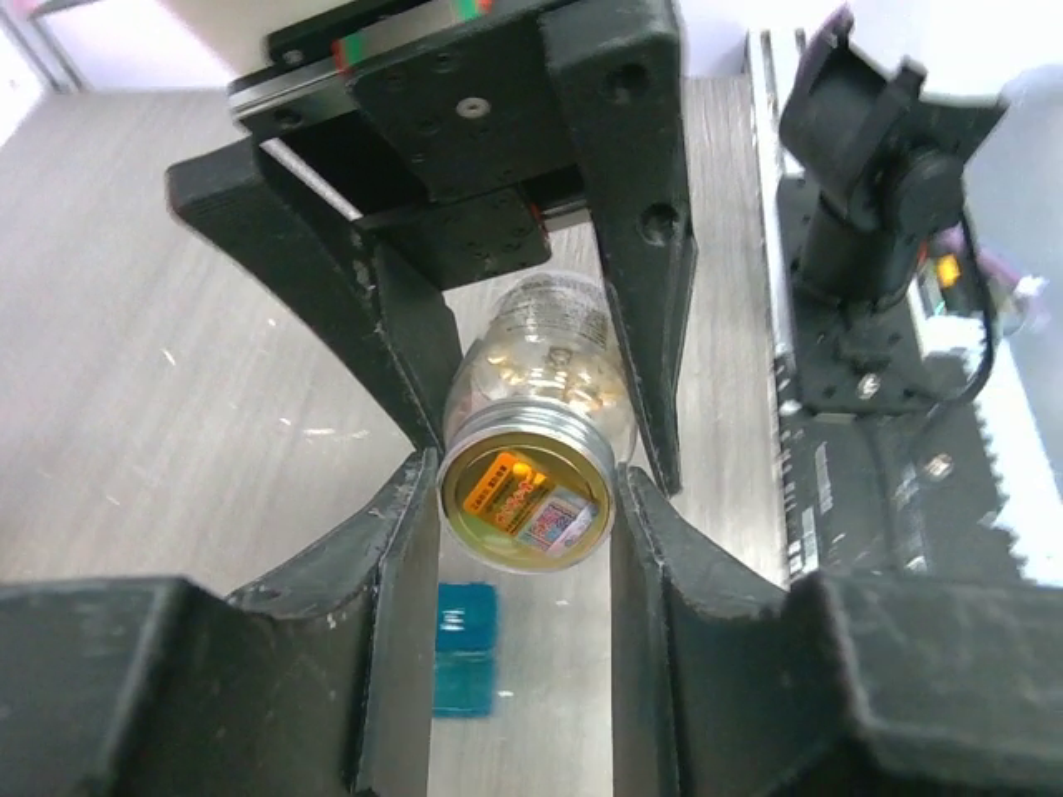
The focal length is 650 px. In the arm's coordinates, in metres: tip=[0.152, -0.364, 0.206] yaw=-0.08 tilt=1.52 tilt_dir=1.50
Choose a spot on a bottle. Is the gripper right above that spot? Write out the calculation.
Bottle: at (540, 415)
Where the gripper would land: (522, 475)
Gap right in the image ≈ 0.007 m
Gap up in the image ≈ 0.006 m
Image right, in the arm's axes = (cos(yaw), sin(yaw)) = (cos(-0.08), sin(-0.08)) = (0.997, -0.080)
Image up, in the arm's axes = (-sin(yaw), cos(yaw)) = (0.080, 0.997)
Move = gap right × image right + gap up × image up = 0.007 × (0.997, -0.080) + 0.006 × (0.080, 0.997) = (0.007, 0.005) m
New position = tip + move = (0.152, -0.364) + (0.007, 0.005) = (0.159, -0.359) m
Distance to move = √(0.007² + 0.005²) = 0.009 m
Lined up (within 0.02 m)? 0.009 < 0.02, so yes
